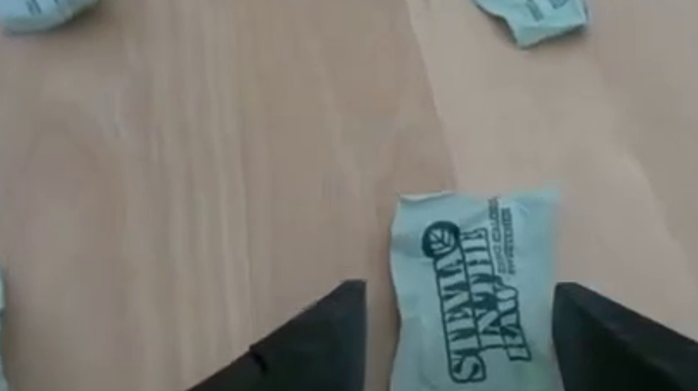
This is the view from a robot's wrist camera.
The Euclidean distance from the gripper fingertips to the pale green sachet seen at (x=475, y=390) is 16 millimeters.
